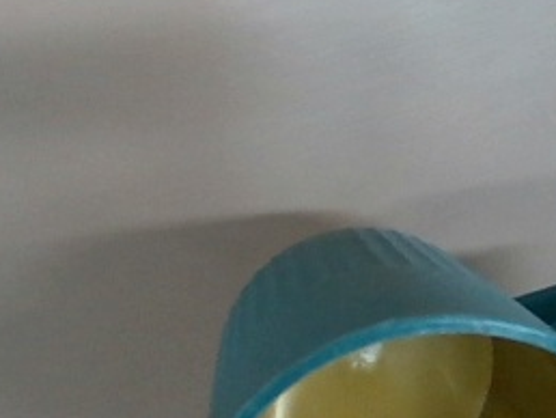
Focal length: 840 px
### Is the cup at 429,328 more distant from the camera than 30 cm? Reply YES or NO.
NO

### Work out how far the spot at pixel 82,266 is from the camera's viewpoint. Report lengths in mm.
263 mm

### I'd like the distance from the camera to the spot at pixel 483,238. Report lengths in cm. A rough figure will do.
26 cm

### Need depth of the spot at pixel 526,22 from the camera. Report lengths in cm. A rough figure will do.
25 cm

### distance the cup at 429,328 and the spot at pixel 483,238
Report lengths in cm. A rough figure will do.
14 cm

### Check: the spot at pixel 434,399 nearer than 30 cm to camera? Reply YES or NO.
YES

